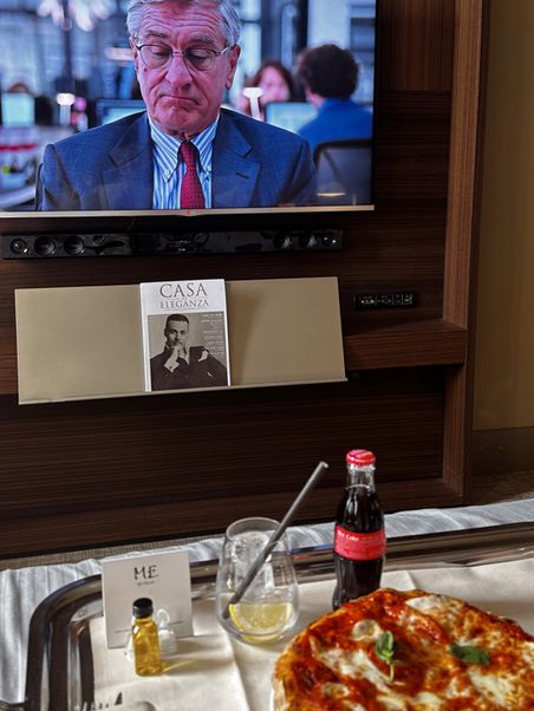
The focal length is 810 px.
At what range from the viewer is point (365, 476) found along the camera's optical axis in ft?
3.39

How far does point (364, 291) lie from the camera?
2614 mm

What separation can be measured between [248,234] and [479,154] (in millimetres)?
753

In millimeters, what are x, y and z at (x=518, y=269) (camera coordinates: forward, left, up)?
(2890, -898, 308)

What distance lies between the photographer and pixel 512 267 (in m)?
2.88

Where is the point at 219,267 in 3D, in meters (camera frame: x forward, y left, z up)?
(2.49, 0.15, 0.27)

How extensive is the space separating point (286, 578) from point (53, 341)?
4.71 ft

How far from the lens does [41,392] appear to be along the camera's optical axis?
2261mm

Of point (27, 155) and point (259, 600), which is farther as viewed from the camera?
point (27, 155)

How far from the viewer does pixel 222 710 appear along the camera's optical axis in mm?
884

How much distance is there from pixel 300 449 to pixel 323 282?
1.92ft

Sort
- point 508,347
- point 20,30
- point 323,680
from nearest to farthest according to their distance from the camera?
point 323,680
point 20,30
point 508,347

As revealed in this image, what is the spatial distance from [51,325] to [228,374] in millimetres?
520

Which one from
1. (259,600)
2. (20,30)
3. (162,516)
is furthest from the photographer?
(162,516)

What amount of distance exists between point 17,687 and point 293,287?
5.24 ft

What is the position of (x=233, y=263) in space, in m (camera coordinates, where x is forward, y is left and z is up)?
(2.49, 0.10, 0.28)

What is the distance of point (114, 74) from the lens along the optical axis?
2.20 meters

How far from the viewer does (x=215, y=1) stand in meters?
2.21

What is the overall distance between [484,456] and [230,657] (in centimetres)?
223

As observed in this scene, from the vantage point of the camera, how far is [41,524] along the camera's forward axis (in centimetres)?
248

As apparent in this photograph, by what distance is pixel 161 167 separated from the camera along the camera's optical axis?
230 cm

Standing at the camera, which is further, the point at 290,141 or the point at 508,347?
the point at 508,347

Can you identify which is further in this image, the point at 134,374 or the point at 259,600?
the point at 134,374
